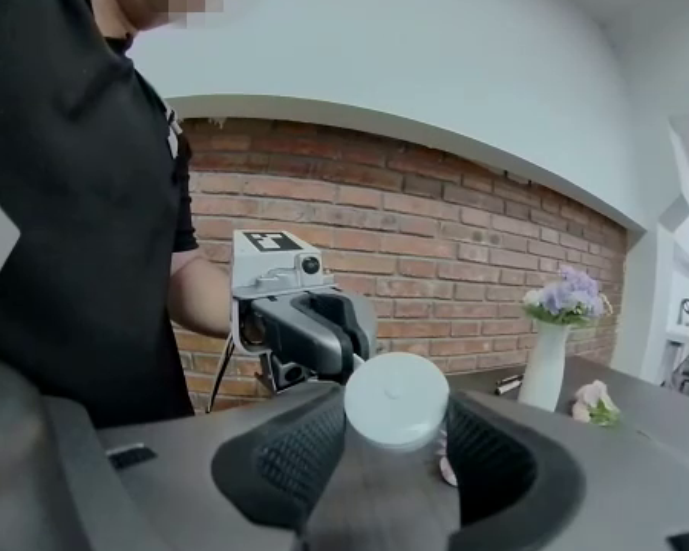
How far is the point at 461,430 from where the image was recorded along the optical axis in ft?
0.259

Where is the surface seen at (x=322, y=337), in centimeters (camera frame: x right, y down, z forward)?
(-1.3, 3.5, 13.1)

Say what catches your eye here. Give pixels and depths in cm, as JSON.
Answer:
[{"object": "small round white tape measure", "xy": [395, 400], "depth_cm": 9.8}]

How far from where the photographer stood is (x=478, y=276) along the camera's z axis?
0.632 m

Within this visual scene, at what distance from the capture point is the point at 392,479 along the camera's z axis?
0.920 ft

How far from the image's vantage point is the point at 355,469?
1.010 feet

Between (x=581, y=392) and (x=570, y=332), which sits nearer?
(x=581, y=392)

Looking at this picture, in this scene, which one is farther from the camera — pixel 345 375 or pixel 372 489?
pixel 372 489

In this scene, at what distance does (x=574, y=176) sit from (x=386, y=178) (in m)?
0.655

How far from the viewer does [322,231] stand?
593 millimetres

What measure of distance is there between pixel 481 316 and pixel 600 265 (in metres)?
0.796

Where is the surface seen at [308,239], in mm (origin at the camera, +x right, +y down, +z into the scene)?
(-92, -91, 591)

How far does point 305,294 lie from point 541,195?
92.1cm

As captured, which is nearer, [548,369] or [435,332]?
[548,369]

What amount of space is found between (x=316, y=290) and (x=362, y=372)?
0.125 metres

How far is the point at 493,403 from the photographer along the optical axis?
0.075 metres

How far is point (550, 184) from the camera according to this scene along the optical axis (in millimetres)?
564

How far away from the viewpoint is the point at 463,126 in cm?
46.4
